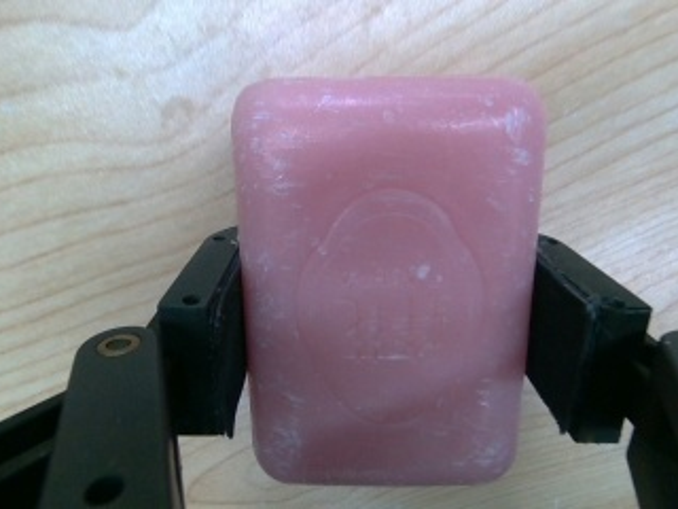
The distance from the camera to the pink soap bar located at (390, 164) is 69 mm.
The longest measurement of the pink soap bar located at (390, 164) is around 69 mm.
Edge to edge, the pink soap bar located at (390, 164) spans 47 mm.
